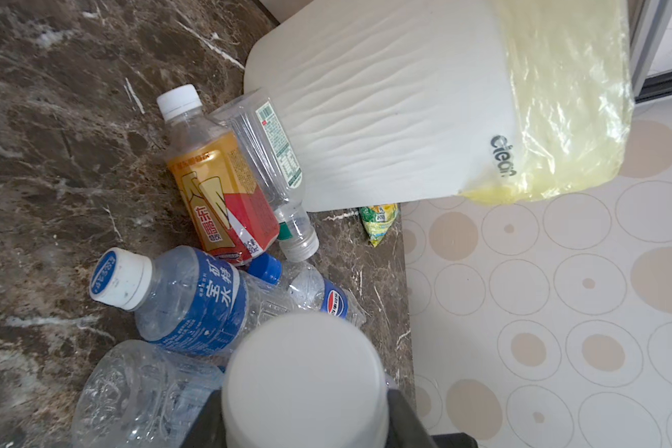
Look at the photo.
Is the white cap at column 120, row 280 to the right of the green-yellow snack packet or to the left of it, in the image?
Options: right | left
left
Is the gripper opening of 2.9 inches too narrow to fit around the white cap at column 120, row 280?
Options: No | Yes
No
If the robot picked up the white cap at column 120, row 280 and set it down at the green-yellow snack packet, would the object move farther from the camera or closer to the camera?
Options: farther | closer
farther
